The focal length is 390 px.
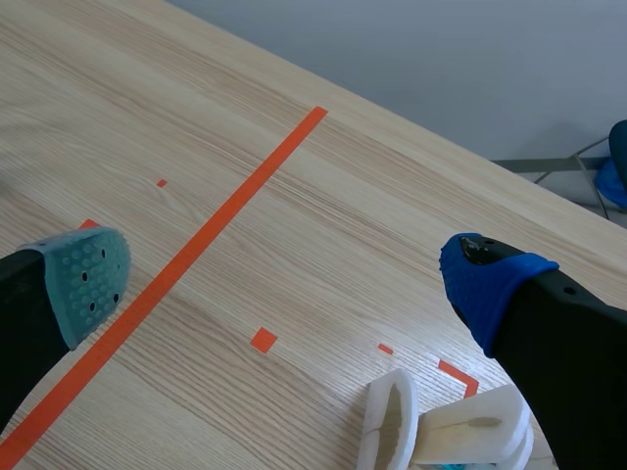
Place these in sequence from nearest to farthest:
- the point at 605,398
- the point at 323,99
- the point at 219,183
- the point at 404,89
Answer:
1. the point at 605,398
2. the point at 219,183
3. the point at 323,99
4. the point at 404,89

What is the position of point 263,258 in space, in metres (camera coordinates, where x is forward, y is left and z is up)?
(0.410, 0.060, -0.027)

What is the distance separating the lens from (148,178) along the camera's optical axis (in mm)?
438

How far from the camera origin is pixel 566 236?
50.2 centimetres

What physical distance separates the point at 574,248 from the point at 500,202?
0.360 ft

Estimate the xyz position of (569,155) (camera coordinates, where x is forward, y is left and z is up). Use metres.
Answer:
(1.564, -1.033, 0.323)

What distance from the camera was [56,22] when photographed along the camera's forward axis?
553mm

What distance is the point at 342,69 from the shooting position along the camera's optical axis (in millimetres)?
1081

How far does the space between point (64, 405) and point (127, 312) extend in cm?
8.7

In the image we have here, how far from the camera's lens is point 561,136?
1.454m

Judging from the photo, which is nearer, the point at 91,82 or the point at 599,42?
the point at 91,82

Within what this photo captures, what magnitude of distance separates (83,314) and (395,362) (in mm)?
329

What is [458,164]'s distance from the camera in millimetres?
540

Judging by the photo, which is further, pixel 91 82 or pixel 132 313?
pixel 91 82

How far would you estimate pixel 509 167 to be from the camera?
1606 mm

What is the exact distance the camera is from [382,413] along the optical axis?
11.94 inches

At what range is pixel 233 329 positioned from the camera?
365 mm

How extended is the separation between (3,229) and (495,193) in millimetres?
576

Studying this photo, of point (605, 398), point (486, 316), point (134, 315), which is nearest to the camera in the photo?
point (605, 398)

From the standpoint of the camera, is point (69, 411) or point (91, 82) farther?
point (91, 82)

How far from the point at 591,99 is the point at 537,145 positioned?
23.8 centimetres

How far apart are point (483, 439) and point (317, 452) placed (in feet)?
0.469

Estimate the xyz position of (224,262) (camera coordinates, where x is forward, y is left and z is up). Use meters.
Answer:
(0.400, 0.099, -0.031)
